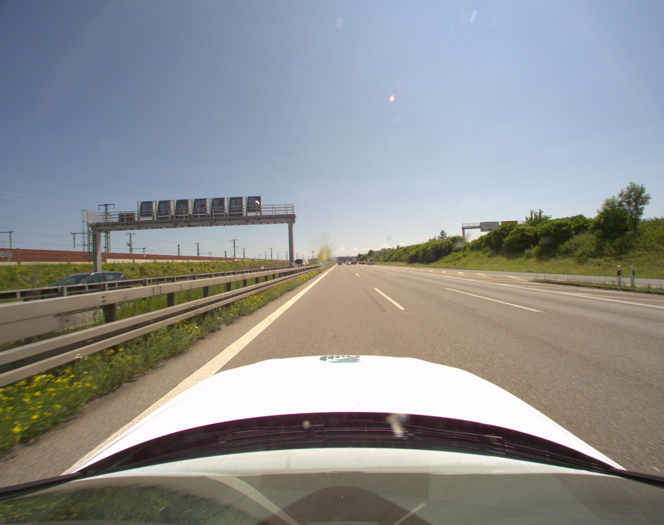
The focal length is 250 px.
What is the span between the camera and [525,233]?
3631 centimetres

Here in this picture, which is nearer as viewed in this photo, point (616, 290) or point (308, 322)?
point (308, 322)

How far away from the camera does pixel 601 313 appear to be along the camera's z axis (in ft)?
21.3

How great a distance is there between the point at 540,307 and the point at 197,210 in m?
28.5

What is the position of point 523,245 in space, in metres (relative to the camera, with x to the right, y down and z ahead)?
(27.35, -2.25, 36.41)

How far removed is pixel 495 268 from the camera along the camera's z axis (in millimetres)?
34614

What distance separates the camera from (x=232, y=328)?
575 cm

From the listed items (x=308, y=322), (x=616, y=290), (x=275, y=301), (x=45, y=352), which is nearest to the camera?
(x=45, y=352)

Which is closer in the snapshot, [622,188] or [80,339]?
[80,339]

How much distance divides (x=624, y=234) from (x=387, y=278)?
25.4 meters

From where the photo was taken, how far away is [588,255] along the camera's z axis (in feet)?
85.4

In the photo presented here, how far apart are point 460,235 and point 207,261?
6561 cm

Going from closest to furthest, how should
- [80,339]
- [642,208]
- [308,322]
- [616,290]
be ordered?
[80,339]
[308,322]
[616,290]
[642,208]

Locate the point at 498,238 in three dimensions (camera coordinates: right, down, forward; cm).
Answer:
(2806, -389, 4305)

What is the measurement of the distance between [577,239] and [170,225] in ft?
146

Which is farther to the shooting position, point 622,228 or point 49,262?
point 49,262

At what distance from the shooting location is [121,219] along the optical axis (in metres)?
26.0

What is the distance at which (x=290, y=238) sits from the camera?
2482cm

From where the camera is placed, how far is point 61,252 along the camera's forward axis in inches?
1284

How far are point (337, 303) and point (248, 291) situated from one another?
307 cm

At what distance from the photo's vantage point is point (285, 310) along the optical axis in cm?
781

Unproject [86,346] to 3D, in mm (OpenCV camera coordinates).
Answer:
(-3032, 1022, 3006)

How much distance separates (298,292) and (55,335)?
936 cm
